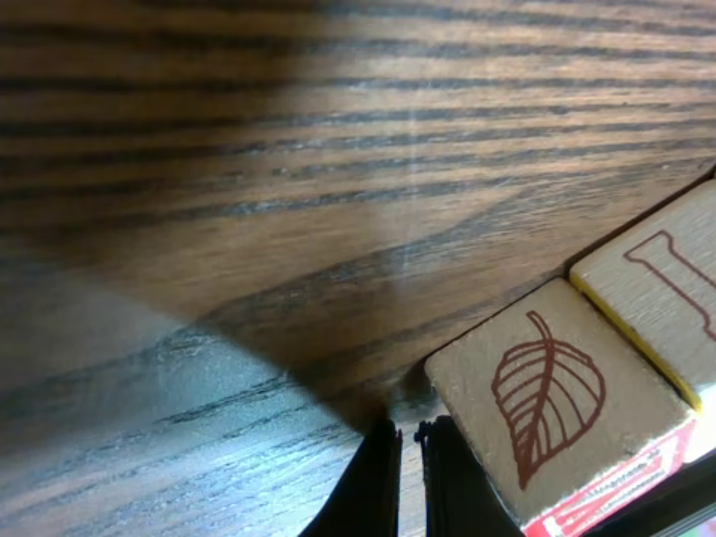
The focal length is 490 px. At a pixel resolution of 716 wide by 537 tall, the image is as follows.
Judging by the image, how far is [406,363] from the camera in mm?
83

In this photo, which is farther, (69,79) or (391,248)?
(391,248)

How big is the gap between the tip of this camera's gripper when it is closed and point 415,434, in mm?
7

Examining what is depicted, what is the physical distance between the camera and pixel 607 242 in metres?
0.08

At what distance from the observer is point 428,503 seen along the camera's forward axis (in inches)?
2.65

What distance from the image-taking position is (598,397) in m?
0.07

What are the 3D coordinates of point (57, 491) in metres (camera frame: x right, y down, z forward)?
(-0.043, 0.032, 0.073)

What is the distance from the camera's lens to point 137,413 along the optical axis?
0.07 m

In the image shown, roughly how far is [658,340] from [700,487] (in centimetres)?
26.3

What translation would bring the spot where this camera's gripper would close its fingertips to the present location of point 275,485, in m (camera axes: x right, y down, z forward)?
(-0.024, 0.008, 0.001)

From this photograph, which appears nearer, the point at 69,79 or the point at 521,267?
the point at 69,79

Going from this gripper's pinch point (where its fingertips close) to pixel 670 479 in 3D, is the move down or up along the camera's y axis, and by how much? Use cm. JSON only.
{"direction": "down", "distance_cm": 8.7}

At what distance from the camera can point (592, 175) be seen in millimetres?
68

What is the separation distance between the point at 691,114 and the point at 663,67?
0.042 ft

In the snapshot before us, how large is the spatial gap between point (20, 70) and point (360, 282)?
0.134 ft

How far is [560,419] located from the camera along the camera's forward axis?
7.1 centimetres

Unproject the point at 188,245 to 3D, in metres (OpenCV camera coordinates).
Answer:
(-0.018, -0.002, 0.053)

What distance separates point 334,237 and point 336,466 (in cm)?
5.9

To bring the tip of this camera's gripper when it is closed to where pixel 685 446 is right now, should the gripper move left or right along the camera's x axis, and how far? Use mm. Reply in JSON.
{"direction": "right", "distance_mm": 46}

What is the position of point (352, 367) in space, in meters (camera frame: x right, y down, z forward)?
(-0.001, 0.016, 0.078)

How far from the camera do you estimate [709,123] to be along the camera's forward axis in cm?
7.0

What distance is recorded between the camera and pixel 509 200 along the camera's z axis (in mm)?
65

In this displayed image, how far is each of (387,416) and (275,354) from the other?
3.3 cm

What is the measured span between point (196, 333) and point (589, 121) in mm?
57
